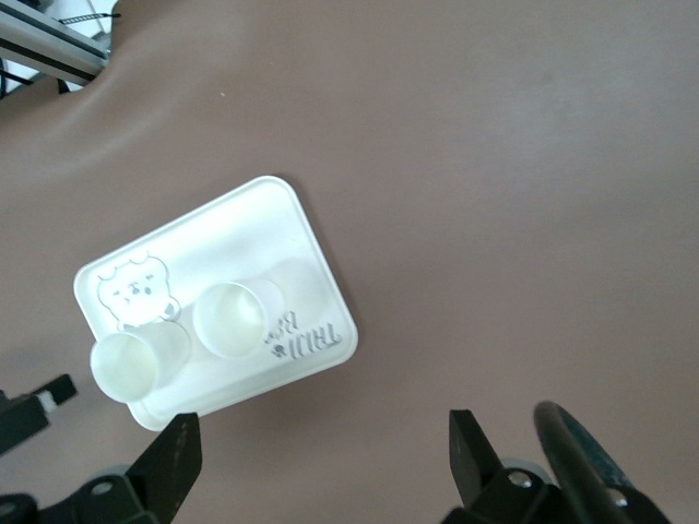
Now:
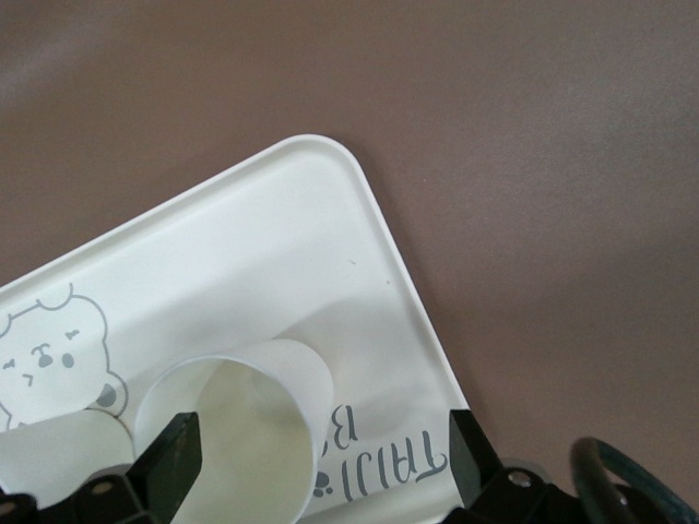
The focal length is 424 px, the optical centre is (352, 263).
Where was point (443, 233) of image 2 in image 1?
[337, 225]
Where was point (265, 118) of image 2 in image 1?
[247, 164]
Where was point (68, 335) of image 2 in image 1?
[147, 277]
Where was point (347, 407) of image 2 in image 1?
[292, 312]
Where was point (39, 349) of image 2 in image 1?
[132, 285]
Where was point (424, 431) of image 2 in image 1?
[329, 323]
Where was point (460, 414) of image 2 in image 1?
on the gripper
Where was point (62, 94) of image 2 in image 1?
[138, 147]
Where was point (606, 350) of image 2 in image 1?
[415, 284]
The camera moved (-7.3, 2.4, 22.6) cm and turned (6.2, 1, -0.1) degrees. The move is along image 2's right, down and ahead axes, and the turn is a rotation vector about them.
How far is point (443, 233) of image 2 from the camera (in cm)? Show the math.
Match in image 1: (337, 225)
Lens distortion: small
Without the rotation = (337, 225) rotated by (-6.2, -1, 0.1) degrees = (330, 271)
Parallax in x = 330 - 443 = -113 px
Pixels from centre = 330 - 352 = -22 px
Depth = (focal length · move right - pixels from centre · move ahead) / parallax = (424 · (-7.3) - (-22) · 22.6) / (-113) = (-3095.2 - (-497.2)) / (-113) = -2598 / (-113) = 23.0 cm
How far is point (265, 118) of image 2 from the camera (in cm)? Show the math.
Match in image 1: (247, 164)
Lens distortion: small
Without the rotation = (247, 164) rotated by (-6.2, -1, 0.1) degrees = (241, 211)
Parallax in y = 211 - 118 = 93 px
Pixels from centre = 211 - 263 = -52 px
Depth = (focal length · move down - pixels from centre · move ahead) / parallax = (424 · 2.4 - (-52) · 22.6) / 93 = (1017.6 - (-1175.2)) / 93 = 2192.8 / 93 = 23.6 cm
